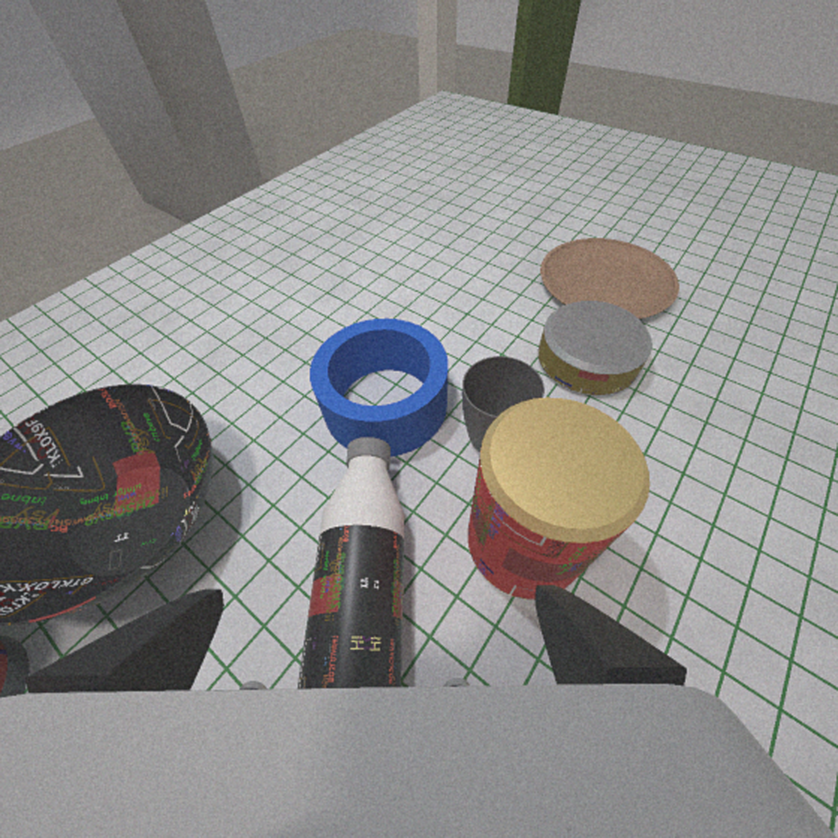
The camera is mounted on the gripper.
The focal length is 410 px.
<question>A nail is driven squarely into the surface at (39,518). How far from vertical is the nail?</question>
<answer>48 degrees</answer>
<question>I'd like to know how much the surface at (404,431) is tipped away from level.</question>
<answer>90 degrees</answer>
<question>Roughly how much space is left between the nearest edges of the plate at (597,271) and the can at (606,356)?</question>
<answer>6 mm</answer>
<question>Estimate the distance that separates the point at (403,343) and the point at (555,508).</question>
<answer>203 mm</answer>
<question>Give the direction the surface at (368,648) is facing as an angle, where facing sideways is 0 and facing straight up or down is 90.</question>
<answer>63 degrees</answer>
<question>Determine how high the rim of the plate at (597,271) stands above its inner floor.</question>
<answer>8 mm</answer>
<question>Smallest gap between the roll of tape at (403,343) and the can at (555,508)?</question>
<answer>64 mm</answer>
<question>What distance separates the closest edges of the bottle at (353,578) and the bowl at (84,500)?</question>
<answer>71 mm</answer>
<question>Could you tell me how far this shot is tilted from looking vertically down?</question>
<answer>36 degrees</answer>
